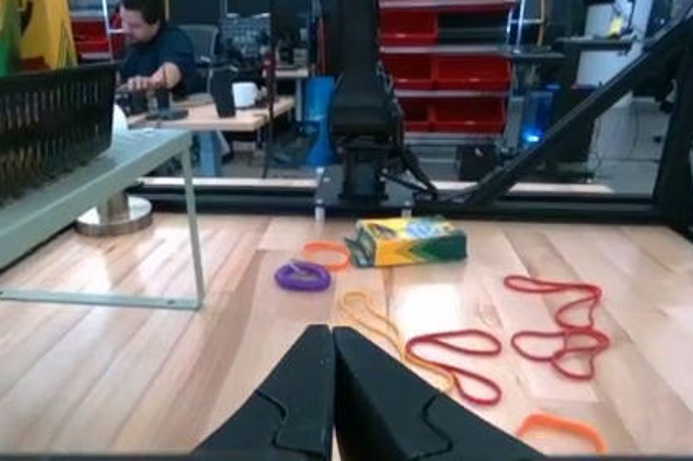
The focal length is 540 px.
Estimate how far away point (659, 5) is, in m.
3.44
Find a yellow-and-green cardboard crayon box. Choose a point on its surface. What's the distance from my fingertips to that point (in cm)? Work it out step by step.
Where the fingertips would meet: at (333, 354), depth ≈ 11.0 cm
Yellow-and-green cardboard crayon box: at (46, 41), depth ≈ 28.4 cm
Ahead = object depth - fingertip depth = 28.4 - 11.0 = 17.4 cm
Right of the fingertips ≈ -13.7 cm
Down from the fingertips ≈ -13.7 cm
Total distance = √(ahead² + right² + down²) = √(17.4² + (-13.7)² + (-13.7)²) = 26.0 cm
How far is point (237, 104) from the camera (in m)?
2.05
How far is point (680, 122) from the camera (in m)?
0.57
